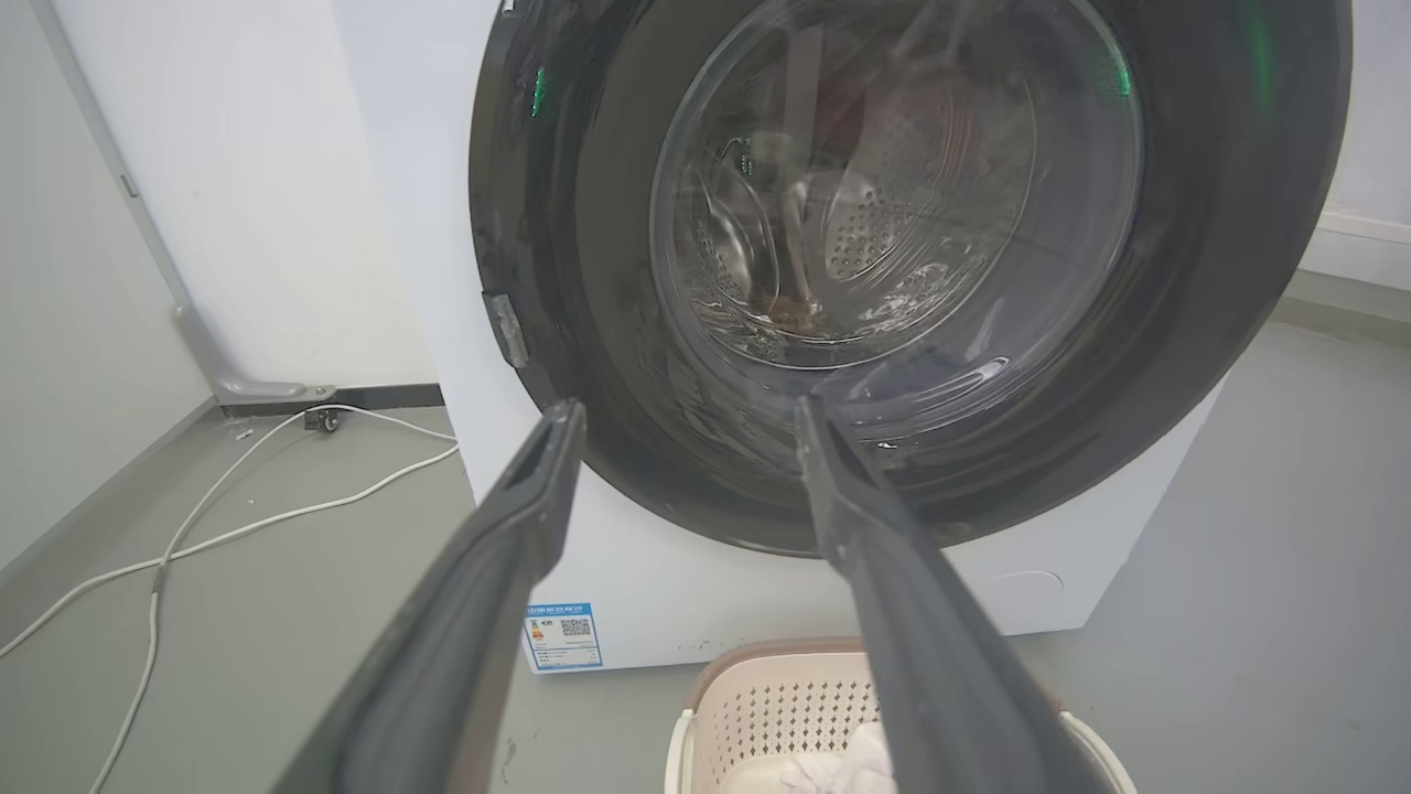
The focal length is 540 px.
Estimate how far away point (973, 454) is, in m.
0.410
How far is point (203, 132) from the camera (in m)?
0.782
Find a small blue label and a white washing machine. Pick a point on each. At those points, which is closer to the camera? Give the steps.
Small blue label: at (560, 630), depth ≈ 53.1 cm
White washing machine: at (698, 139), depth ≈ 32.7 cm
Comparison: 32.7 < 53.1
Closer: white washing machine
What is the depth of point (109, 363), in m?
0.799
